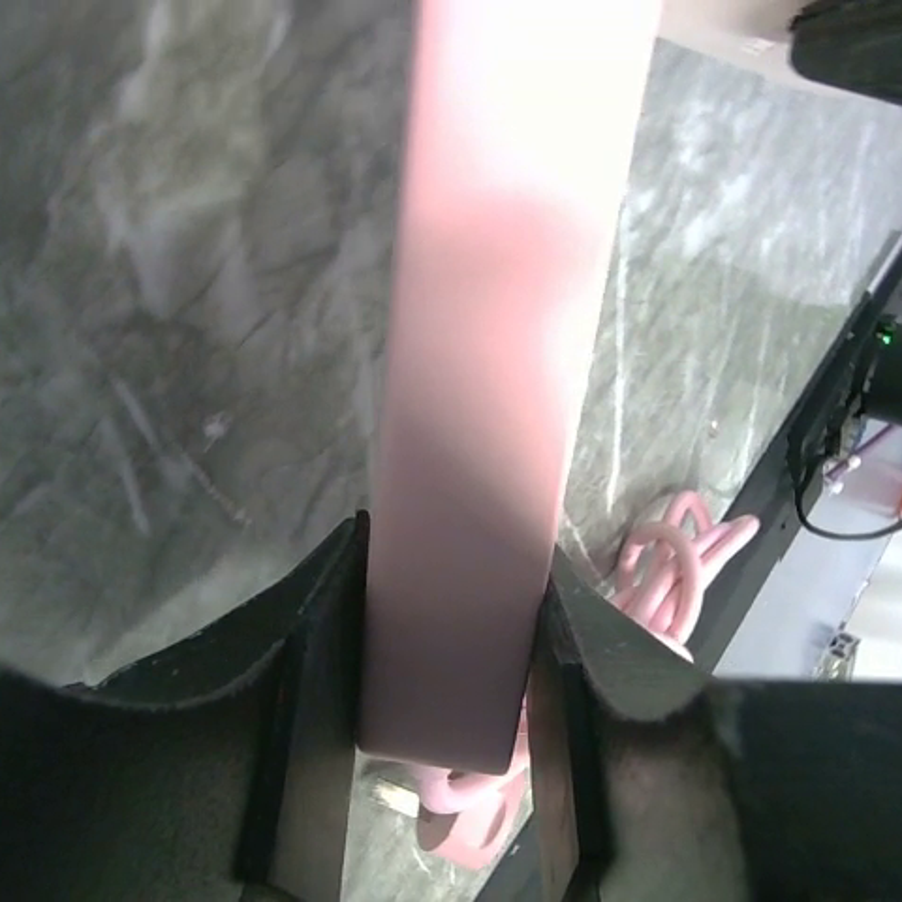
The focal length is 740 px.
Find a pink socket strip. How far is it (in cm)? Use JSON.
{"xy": [527, 89], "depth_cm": 8.1}
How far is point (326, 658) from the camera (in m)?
0.099
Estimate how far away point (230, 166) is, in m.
0.124
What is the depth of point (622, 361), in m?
0.248
